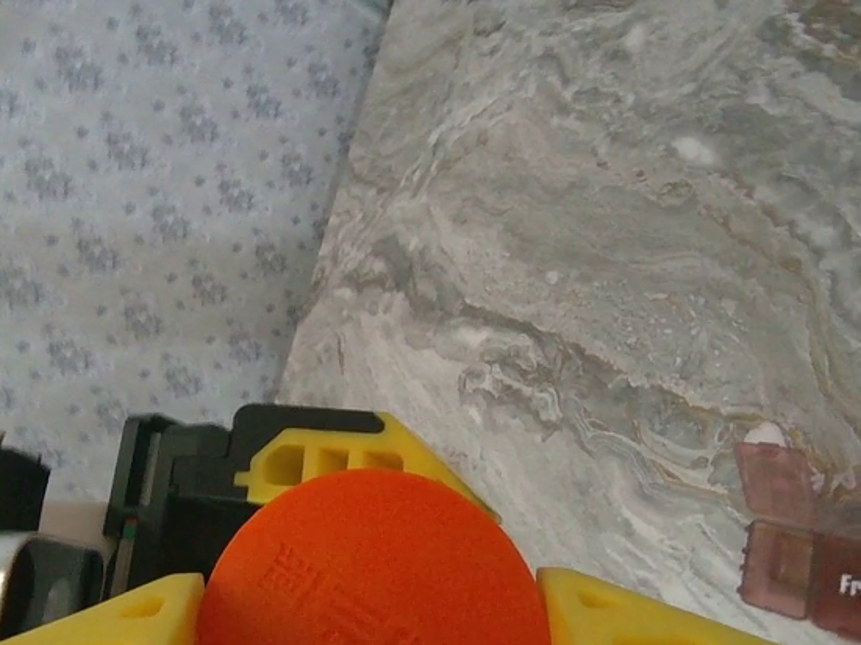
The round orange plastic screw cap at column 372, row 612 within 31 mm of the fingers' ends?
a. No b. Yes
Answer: b. Yes
